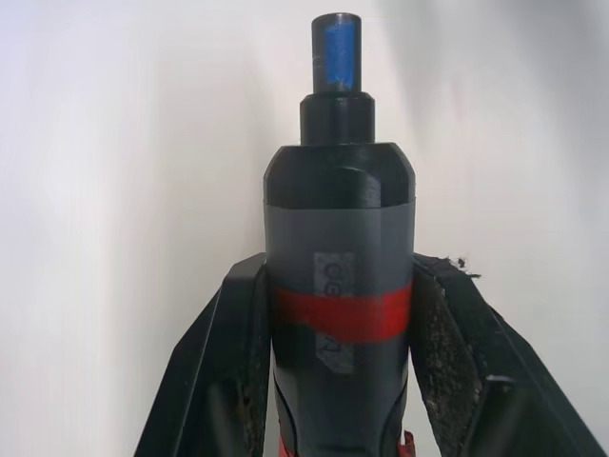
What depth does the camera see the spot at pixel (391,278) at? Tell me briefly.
I'd estimate 2.8 inches.
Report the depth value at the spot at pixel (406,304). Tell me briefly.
Depth: 3.0 inches.
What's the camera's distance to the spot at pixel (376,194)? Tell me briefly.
About 2.7 inches.
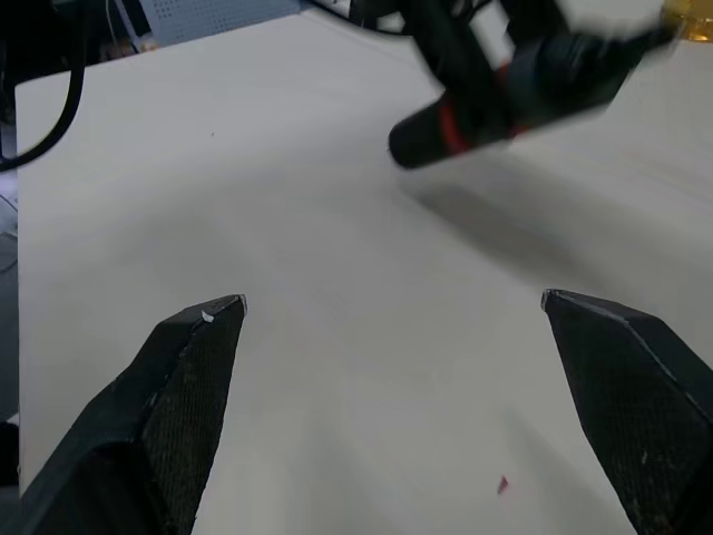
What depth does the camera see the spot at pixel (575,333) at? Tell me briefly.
I'd estimate 3.6 inches.
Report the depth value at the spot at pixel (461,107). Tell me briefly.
Depth: 8.1 inches.
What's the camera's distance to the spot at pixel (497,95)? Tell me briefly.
About 7.6 inches.
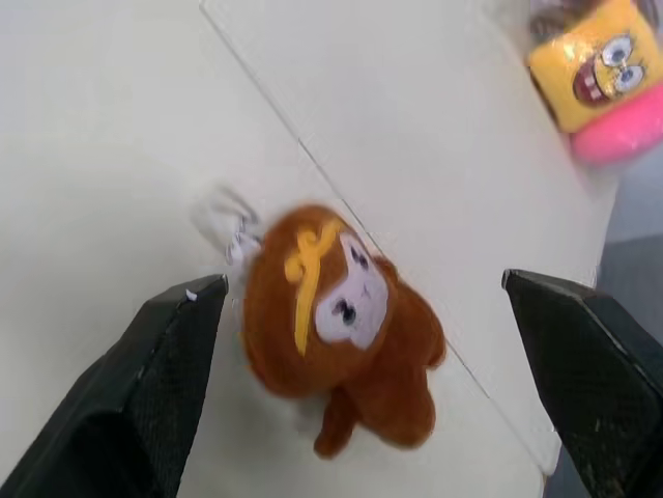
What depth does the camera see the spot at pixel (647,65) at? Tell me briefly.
I'd estimate 15.8 inches.
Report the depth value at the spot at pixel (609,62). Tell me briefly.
Depth: 16.1 inches.
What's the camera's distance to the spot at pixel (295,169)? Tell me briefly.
About 8.3 inches.
